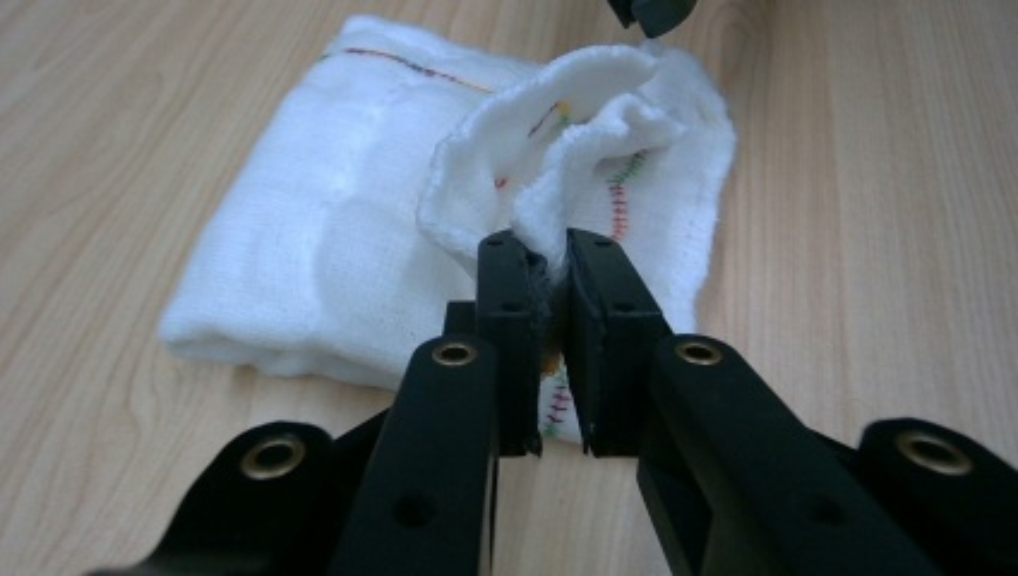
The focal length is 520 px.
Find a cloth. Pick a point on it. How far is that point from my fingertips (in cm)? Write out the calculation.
Where the fingertips would meet: pixel (532, 265), depth ≈ 10.8 cm
Cloth: pixel (613, 111), depth ≈ 11.5 cm
Forward = object depth − fingertip depth = 11.5 − 10.8 = 0.7 cm
Right of the fingertips ≈ 1.8 cm
Down from the fingertips ≈ -3.5 cm
Straight-line distance = √(forward² + right² + down²) = √(0.7² + 1.8² + (-3.5)²) = 4.0 cm
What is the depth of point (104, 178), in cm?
19.7
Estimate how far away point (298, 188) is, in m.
0.15
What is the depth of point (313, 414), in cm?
14.9
